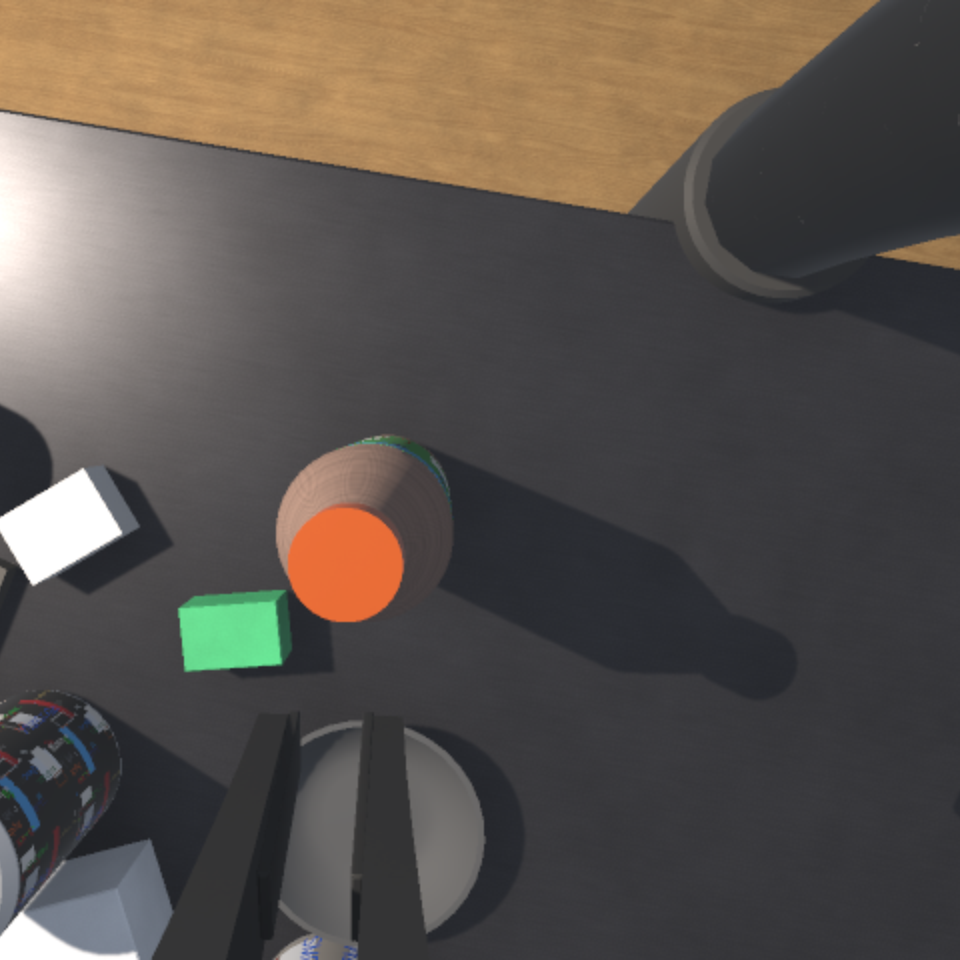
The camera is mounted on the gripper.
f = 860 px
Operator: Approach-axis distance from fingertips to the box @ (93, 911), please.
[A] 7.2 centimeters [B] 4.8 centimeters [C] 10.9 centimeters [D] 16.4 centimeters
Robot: [D]
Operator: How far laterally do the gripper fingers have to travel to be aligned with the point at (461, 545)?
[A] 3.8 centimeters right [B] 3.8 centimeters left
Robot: [A]
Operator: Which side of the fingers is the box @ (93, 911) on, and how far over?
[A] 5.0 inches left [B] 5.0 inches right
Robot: [A]
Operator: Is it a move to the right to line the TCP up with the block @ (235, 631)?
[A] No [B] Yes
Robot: [A]
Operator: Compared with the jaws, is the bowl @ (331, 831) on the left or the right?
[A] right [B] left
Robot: [B]
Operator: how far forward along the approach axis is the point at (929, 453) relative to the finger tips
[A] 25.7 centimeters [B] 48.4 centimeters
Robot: [A]
